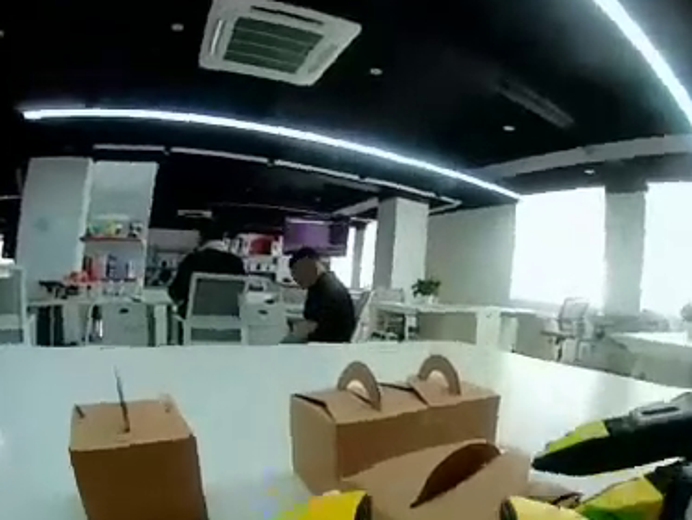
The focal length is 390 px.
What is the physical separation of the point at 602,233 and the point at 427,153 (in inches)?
92.64

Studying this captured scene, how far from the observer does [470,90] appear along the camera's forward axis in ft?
9.900

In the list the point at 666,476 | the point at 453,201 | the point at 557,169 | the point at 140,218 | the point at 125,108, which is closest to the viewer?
the point at 666,476

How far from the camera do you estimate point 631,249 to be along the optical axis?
371.2 centimetres

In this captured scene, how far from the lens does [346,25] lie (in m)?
2.070

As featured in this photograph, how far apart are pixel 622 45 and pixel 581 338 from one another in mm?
3331

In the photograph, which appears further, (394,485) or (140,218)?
(140,218)

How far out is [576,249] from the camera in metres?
4.315

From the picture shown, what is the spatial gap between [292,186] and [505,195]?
123.07 inches

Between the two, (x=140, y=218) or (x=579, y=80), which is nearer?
(x=579, y=80)

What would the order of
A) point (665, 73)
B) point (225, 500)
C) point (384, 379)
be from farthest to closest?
point (665, 73)
point (384, 379)
point (225, 500)

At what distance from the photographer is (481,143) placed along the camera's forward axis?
4.055 metres

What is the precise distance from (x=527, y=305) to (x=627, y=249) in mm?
1554

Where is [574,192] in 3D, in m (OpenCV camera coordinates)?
(2.869, -0.972, 4.396)

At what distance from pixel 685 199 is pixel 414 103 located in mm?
3220

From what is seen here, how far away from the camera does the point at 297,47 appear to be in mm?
2327

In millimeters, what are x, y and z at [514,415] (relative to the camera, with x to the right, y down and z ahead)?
(257, 238, 531)

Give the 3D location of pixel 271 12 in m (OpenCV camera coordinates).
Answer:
(-0.508, -1.465, 1.961)

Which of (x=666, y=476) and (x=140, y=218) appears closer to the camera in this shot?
(x=666, y=476)

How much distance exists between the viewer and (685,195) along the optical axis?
3.169 meters

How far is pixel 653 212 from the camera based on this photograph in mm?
3500

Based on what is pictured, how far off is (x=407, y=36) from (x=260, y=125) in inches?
72.21

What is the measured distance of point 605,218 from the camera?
157.89 inches
